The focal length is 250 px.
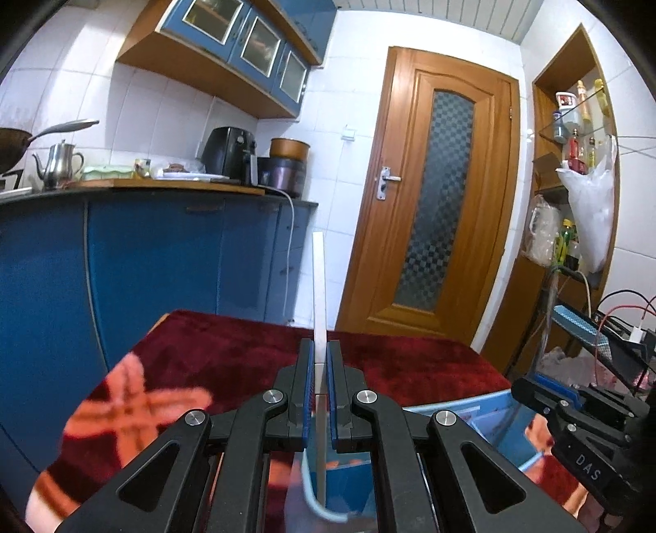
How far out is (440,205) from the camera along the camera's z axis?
3.921 feet

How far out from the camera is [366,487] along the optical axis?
0.447 ft

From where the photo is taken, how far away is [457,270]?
125.5 cm

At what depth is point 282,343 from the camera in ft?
1.137

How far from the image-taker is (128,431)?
0.141m

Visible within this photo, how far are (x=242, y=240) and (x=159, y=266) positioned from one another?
0.379 meters

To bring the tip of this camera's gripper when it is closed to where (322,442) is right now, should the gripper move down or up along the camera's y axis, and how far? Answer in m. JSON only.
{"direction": "down", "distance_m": 0.041}

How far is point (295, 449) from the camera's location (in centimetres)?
6.7

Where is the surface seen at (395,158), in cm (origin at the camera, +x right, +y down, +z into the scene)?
(37.7, -63.9, 117.0)

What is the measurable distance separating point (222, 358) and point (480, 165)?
1.455 metres

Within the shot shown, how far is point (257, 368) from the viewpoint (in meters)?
0.282

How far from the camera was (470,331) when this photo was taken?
1300mm

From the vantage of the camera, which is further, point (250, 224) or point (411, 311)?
point (411, 311)

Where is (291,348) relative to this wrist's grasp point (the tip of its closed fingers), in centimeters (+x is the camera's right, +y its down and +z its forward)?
(-4.2, 5.8, 20.8)

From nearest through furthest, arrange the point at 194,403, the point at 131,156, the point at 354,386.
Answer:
the point at 354,386 < the point at 194,403 < the point at 131,156

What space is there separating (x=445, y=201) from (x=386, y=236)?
0.383 metres

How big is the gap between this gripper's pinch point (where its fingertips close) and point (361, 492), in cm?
12.5

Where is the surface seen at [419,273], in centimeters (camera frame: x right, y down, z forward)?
(53.0, -4.2, 131.2)

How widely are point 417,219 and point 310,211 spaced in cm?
61.7

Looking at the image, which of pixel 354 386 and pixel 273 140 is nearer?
pixel 354 386

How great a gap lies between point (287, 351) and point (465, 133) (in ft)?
4.674

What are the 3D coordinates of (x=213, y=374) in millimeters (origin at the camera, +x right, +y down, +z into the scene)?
(-122, 105, 252)

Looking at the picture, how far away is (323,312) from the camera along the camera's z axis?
125 millimetres

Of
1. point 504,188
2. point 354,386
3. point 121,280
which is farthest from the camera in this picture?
point 504,188

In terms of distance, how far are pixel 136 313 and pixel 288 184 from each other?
98.8 cm

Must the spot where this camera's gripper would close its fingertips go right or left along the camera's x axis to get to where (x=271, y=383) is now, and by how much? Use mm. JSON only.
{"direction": "left", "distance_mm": 57}

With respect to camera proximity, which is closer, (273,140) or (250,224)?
(250,224)
